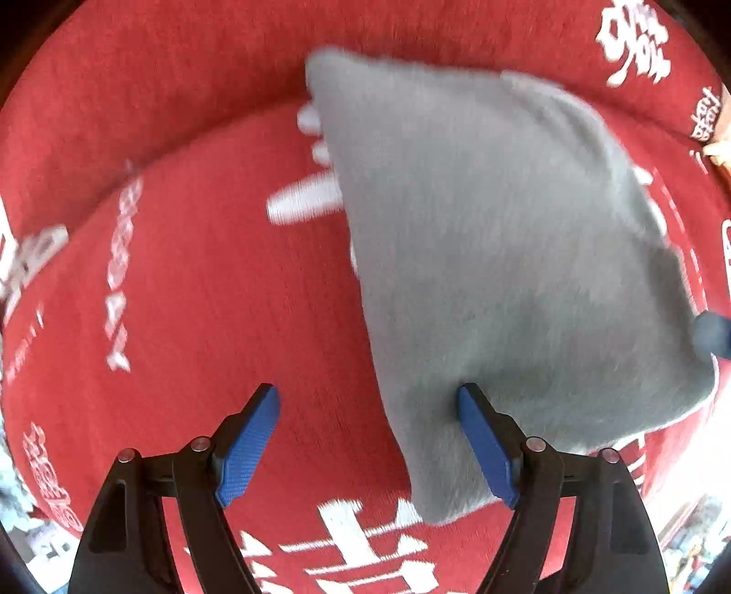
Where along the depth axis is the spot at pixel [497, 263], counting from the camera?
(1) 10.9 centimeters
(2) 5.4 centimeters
(1) 10.9 centimeters
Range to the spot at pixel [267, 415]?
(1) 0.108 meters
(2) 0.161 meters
(1) 0.108 meters
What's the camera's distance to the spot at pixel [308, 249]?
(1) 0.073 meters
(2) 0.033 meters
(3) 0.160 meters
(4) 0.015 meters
(3) 0.160 meters
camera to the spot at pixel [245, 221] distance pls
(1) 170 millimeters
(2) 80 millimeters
(1) 170 millimeters
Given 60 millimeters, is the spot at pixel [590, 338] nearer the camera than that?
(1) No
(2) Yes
(1) No
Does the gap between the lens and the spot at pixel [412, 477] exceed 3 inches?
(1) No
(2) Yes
(2) Yes
